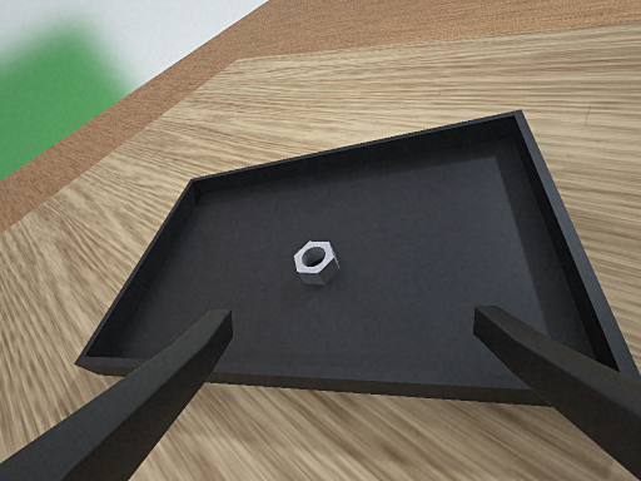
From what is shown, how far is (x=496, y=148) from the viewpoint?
0.793 ft

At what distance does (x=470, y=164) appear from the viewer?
240 millimetres

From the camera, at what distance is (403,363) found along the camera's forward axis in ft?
0.539

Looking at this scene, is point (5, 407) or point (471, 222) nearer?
point (471, 222)

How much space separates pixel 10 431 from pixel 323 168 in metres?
0.304

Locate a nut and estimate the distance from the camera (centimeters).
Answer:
(311, 257), 22.6 centimeters

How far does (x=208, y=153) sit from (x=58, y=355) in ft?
0.869

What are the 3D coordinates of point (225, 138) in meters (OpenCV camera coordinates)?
(-0.125, -0.135, 0.429)

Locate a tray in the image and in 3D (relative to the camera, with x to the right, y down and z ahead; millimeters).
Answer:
(392, 281), at (44, 25, 198)

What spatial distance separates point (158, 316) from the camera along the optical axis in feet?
0.812

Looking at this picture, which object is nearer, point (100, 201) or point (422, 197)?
point (422, 197)

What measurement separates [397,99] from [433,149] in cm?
11.1

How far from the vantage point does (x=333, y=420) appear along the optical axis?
0.529 ft

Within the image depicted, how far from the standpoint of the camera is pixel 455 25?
195.5 centimetres

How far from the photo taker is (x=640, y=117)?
0.219 meters

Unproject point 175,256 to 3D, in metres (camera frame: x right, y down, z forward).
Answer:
(-0.129, 0.014, 0.290)

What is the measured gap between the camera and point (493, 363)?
0.494 ft

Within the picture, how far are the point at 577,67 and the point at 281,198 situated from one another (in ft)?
0.911

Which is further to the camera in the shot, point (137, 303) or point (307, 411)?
point (137, 303)
